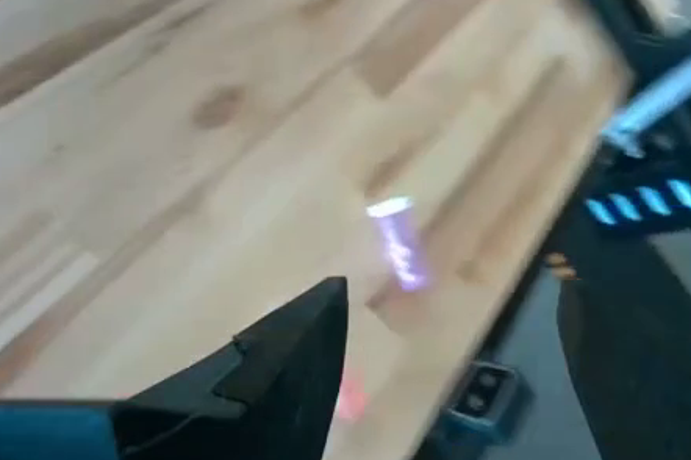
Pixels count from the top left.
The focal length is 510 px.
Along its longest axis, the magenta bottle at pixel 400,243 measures seven centimetres.
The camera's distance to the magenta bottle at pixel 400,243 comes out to thirty-seven centimetres.
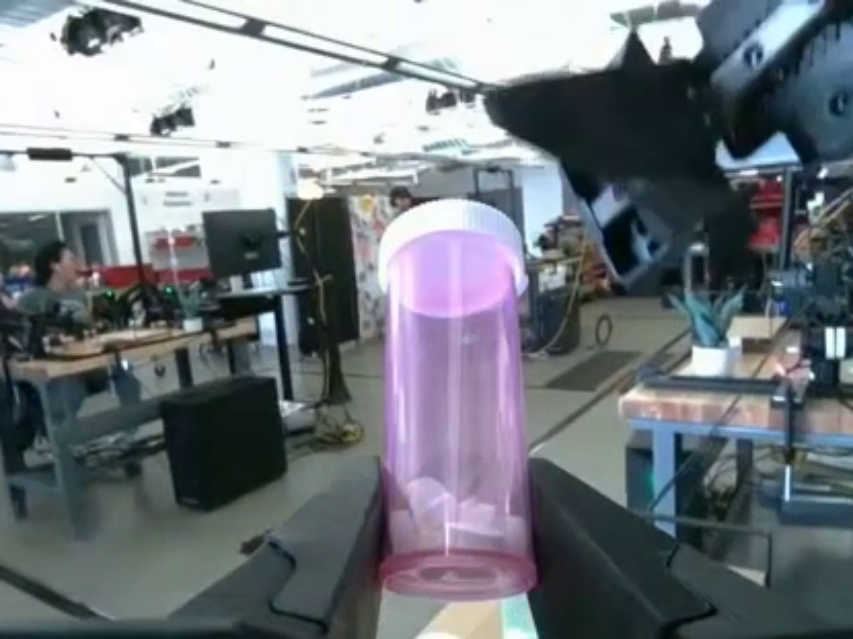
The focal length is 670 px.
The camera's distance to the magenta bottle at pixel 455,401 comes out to ten centimetres.
